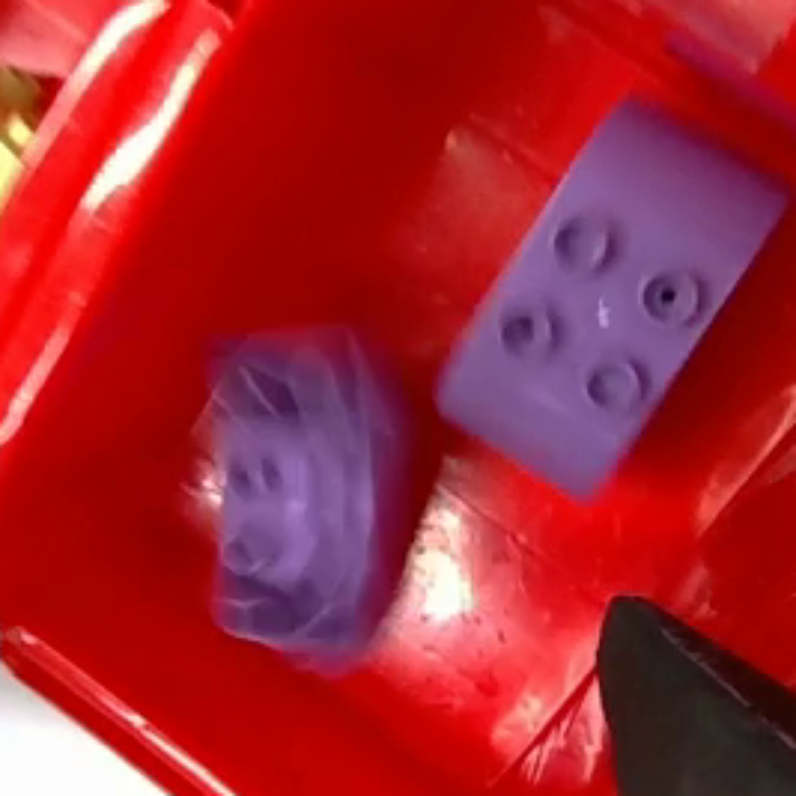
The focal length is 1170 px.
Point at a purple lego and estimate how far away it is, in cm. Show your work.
Pixel: (609, 296)
Edge pixels: (505, 455), (710, 140)
Size in the image = √((710 − 505)² + (455 − 140)²) = 376 px
Physical size ≈ 5.9 cm
Distance = focal length × physical size ÷ size in the image = 1170 × 5.9 ÷ 376 = 18.4 cm
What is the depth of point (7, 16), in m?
0.248
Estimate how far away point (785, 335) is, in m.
0.212
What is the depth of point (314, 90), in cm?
18.5
